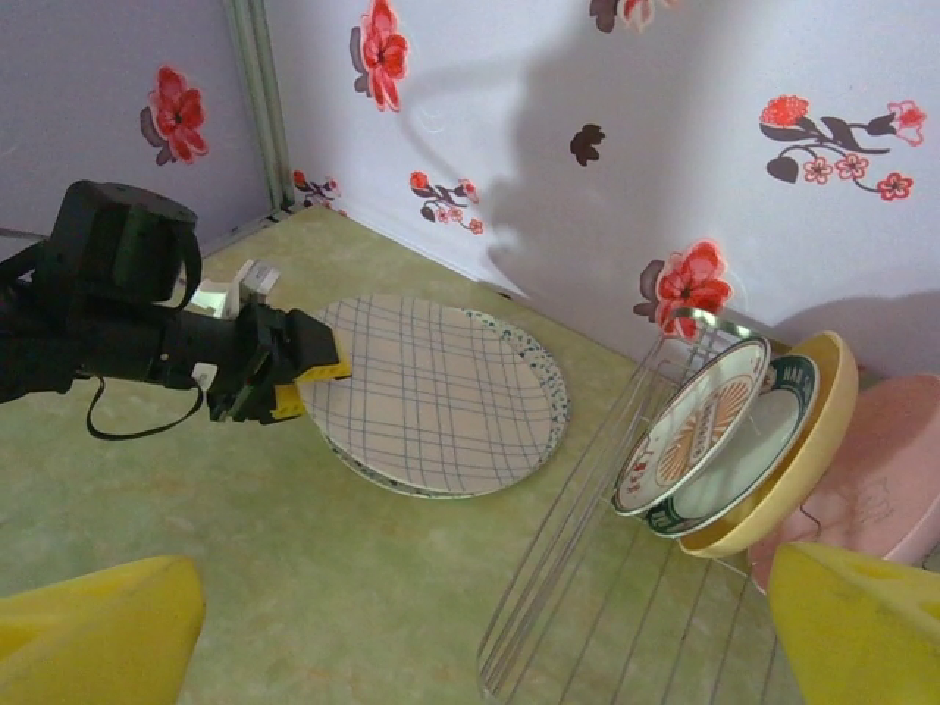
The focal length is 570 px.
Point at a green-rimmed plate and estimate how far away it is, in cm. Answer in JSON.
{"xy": [779, 417], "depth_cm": 42.6}
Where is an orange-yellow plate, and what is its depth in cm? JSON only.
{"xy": [752, 520], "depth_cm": 35.7}
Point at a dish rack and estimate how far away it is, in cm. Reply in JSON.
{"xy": [608, 616], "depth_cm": 44.8}
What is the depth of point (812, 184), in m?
0.454
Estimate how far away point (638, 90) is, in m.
0.496
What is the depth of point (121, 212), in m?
0.329
